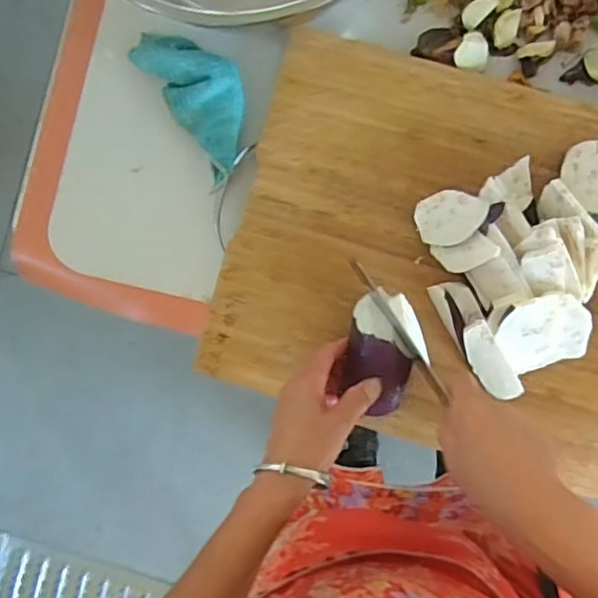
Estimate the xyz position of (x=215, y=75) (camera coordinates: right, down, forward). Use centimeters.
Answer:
(-7.3, -19.5, 53.2)

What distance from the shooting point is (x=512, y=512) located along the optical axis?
393 mm

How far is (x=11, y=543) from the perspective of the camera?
1.265 meters

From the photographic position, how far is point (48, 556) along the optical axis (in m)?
1.259

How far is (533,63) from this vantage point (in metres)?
0.544

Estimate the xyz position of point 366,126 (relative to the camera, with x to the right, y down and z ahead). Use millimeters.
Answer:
(60, -152, 540)

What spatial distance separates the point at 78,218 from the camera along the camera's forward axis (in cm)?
58.3

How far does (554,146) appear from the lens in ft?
1.773

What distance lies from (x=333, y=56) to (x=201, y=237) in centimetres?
20.4

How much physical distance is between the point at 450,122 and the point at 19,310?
1.083 metres

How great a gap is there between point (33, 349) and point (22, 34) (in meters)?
0.805

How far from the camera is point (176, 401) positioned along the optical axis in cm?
130.5

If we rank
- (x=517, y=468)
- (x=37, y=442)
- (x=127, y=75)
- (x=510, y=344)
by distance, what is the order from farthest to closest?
(x=37, y=442), (x=127, y=75), (x=510, y=344), (x=517, y=468)

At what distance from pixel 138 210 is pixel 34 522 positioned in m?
0.959

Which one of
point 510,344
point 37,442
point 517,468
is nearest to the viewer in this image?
point 517,468

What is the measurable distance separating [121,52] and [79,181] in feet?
0.416

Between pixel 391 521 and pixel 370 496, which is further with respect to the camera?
pixel 370 496

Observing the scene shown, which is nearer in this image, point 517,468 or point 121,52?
point 517,468

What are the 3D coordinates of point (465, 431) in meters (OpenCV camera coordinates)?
(0.117, 0.093, 0.428)

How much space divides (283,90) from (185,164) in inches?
4.50

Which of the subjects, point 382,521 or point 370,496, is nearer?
point 382,521

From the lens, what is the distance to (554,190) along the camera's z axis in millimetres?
504

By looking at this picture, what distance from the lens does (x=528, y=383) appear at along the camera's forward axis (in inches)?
20.94
